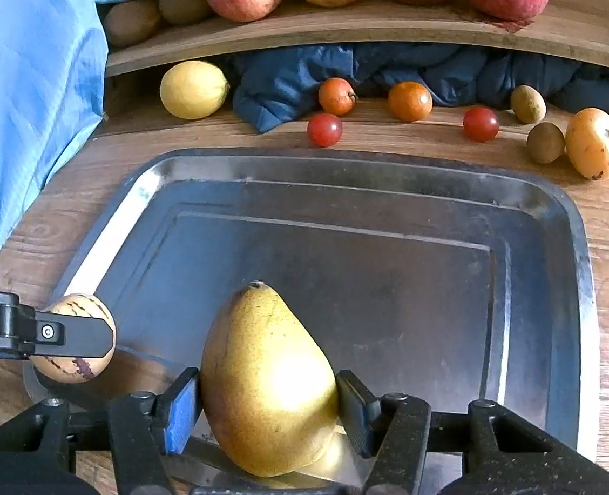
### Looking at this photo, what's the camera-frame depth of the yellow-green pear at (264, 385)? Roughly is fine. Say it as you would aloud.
eleven centimetres

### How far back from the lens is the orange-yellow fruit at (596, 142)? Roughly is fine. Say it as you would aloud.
nineteen centimetres

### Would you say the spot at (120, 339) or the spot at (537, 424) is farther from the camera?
the spot at (120, 339)

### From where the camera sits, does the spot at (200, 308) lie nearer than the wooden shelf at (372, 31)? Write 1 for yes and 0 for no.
1

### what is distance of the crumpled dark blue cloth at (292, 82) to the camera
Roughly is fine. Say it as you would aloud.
twenty-nine centimetres

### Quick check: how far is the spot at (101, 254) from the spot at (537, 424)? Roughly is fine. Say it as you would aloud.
twenty-seven centimetres

